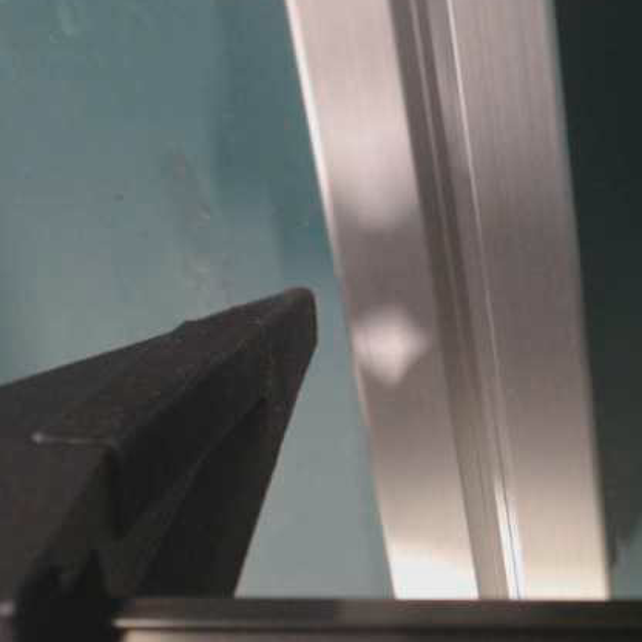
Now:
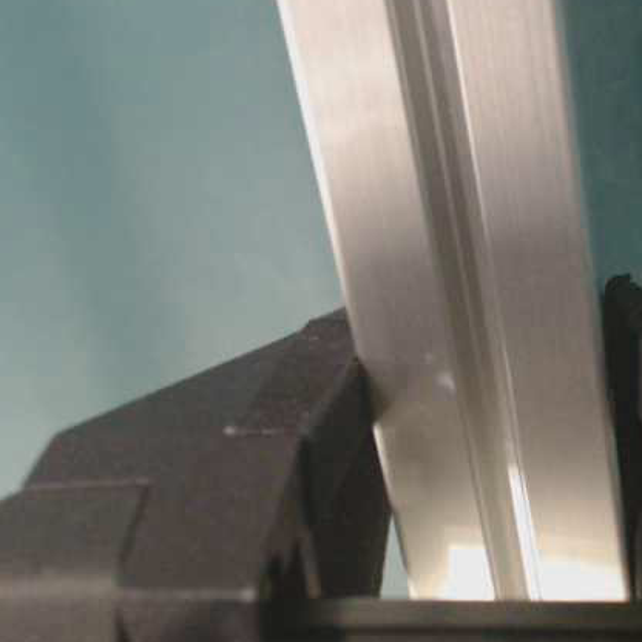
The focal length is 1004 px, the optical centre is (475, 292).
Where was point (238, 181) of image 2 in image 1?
out of view
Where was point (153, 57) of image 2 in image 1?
out of view
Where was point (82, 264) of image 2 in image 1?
out of view
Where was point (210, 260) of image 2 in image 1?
out of view
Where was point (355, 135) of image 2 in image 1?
moved
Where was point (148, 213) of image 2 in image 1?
out of view
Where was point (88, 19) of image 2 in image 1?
out of view
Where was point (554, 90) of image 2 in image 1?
moved
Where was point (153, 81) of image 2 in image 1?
out of view
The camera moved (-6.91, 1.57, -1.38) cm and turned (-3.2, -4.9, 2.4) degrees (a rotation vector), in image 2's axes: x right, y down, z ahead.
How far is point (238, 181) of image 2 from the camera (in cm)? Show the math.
Match in image 1: out of view, so can't triangulate
Depth by eye ≈ 20.4 cm
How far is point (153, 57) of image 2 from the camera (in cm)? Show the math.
Match in image 1: out of view, so can't triangulate
Depth by eye ≈ 19.5 cm
